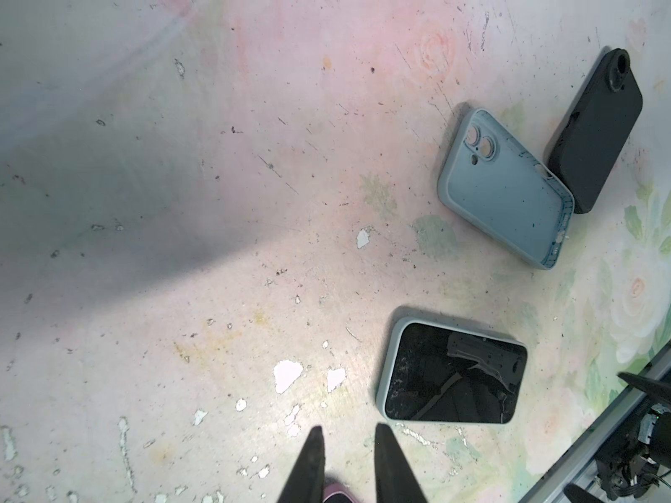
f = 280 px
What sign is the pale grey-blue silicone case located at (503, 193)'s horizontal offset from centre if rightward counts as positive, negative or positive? positive
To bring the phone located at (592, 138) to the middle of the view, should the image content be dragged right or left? left
